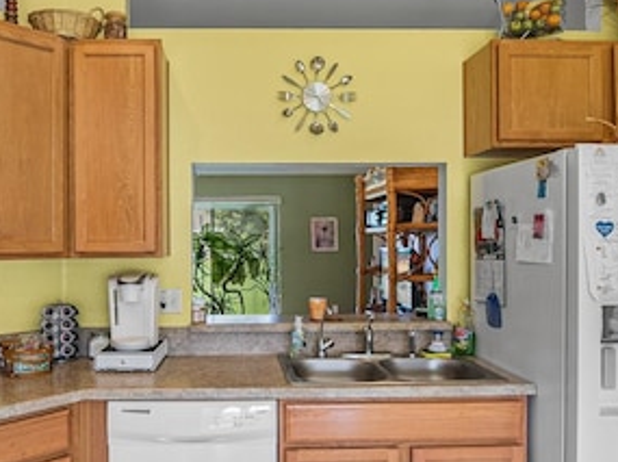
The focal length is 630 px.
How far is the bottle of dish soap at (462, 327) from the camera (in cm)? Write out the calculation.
Opposite edges: (464, 299), (463, 356)
Real size ~ 25.2 cm
Apparent size = sqrt((464 - 463)**2 + (356 - 299)**2) = 57 px
Distance from the camera = focal length * real size / apparent size = 630 * 25.2 / 57 = 278.5 cm
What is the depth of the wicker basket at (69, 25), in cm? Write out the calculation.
Opposite edges: (27, 22), (102, 25)
Real size ~ 29.9 cm
Apparent size = sqrt((102 - 27)**2 + (25 - 22)**2) = 75 px
Distance from the camera = focal length * real size / apparent size = 630 * 29.9 / 75 = 251.2 cm
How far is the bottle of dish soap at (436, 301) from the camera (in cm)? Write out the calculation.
Opposite edges: (436, 276), (436, 321)
Real size ~ 20.9 cm
Apparent size = 321 - 276 = 45 px
Distance from the camera = focal length * real size / apparent size = 630 * 20.9 / 45 = 292.6 cm
